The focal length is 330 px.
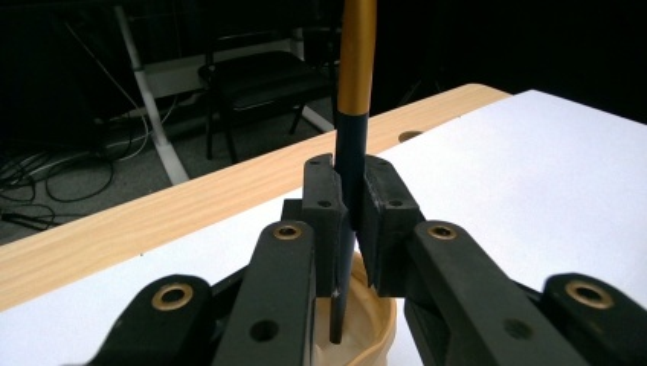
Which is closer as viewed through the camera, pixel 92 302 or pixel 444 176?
pixel 92 302

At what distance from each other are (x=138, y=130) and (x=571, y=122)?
1.81 metres

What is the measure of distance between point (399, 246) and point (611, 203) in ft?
1.14

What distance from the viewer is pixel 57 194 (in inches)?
52.16

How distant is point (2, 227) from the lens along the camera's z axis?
1191 mm

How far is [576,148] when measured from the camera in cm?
39.0

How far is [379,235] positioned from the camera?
0.08 meters

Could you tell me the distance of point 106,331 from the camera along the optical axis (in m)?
0.22

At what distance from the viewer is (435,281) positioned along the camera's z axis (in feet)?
0.21

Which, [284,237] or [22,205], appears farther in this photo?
[22,205]

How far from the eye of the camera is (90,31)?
51.71 inches

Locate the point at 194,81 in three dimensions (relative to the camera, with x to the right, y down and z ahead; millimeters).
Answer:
(-579, -456, 1481)

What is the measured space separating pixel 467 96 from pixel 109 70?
4.932 ft

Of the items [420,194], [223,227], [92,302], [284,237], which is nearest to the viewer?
[284,237]

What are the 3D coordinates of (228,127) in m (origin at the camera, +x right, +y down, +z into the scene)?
(-0.309, -0.181, 1.071)

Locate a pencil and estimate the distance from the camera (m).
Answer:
[351, 115], 0.091 m

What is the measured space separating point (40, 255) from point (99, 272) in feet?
0.28

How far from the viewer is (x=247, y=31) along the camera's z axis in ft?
3.07
